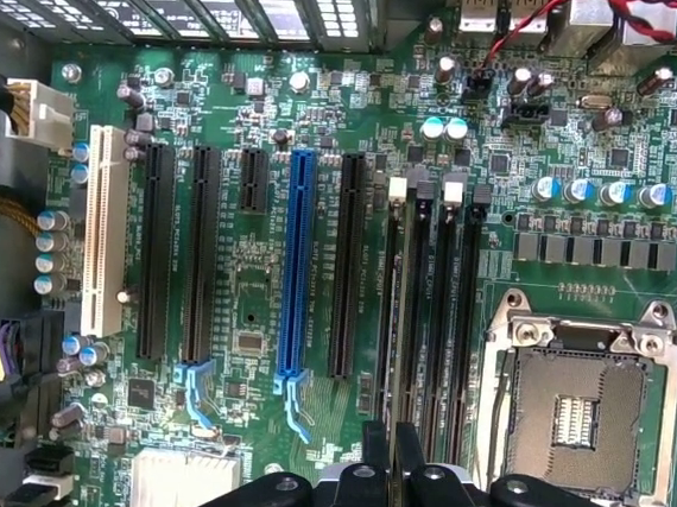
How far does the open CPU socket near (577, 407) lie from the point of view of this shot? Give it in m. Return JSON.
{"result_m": 0.184}
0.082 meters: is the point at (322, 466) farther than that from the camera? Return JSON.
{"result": true}
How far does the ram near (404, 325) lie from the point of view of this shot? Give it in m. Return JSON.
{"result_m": 0.191}
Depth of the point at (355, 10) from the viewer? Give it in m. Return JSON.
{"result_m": 0.159}
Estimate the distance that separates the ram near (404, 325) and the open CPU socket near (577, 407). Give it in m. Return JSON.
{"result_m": 0.077}
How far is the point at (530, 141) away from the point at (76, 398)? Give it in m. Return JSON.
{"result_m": 0.225}
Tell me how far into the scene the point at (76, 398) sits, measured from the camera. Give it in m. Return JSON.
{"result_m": 0.210}
